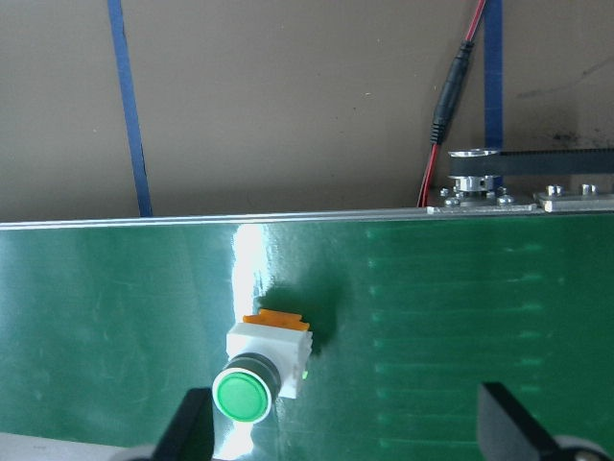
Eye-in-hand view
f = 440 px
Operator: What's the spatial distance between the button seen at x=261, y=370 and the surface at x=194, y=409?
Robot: Best guess: 8.7 cm.
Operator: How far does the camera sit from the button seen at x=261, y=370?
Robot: Close to 21.4 cm.
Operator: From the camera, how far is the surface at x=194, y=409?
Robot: It's roughly 12.9 cm from the lens.
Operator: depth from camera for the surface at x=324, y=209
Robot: 30.0 cm from the camera.
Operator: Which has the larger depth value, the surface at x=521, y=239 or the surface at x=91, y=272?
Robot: The more distant is the surface at x=91, y=272.
